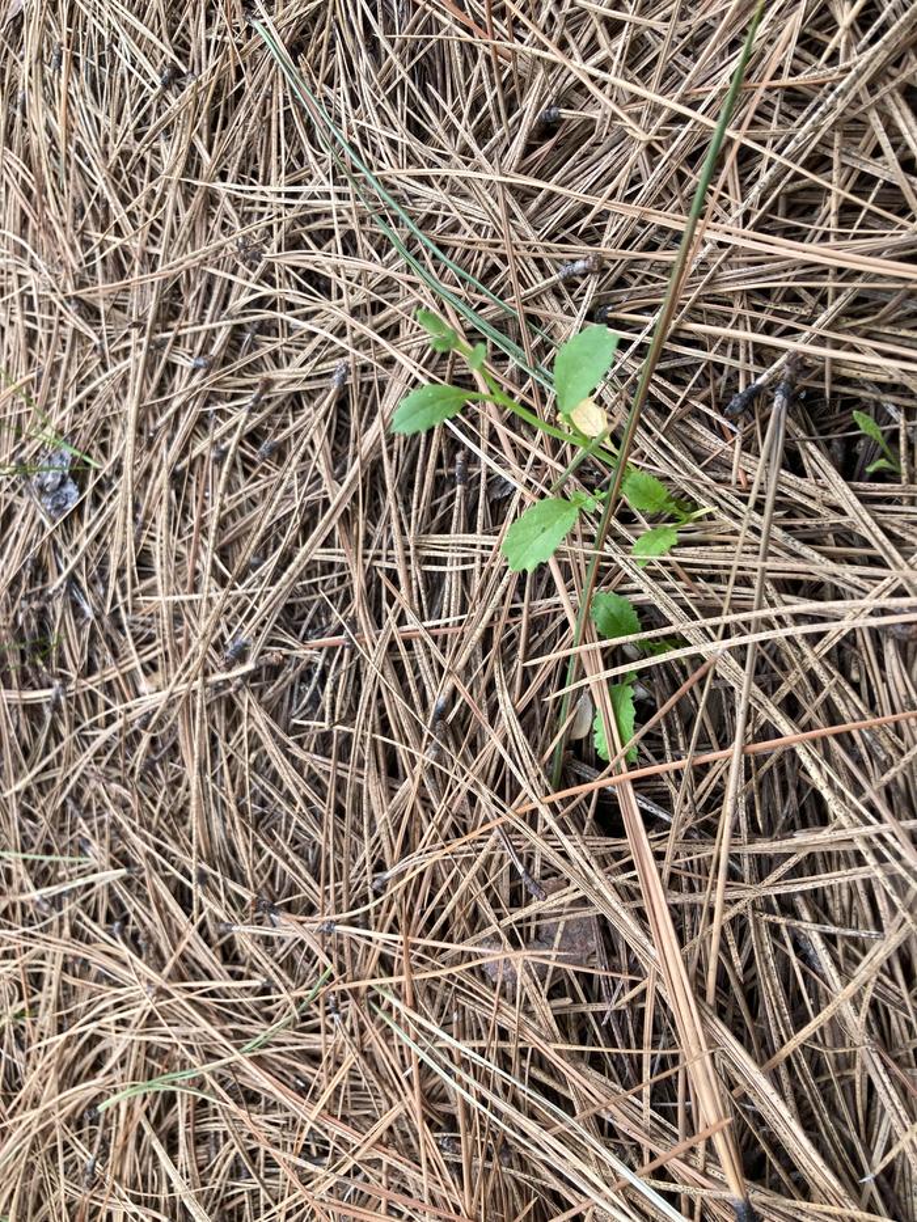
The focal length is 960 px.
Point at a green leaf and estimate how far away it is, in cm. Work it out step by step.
Position in the image: (582, 366)
Opposite edges: (558, 410), (604, 328)
Apparent size = sqrt((604 - 558)^2 + (410 - 328)^2) = 94 px
True size: about 2.4 cm
Distance from the camera = focal length * true size / apparent size = 960 * 2.4 / 94 = 24.5 cm
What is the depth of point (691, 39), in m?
0.292
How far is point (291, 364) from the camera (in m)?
0.355
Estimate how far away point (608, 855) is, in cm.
30.2
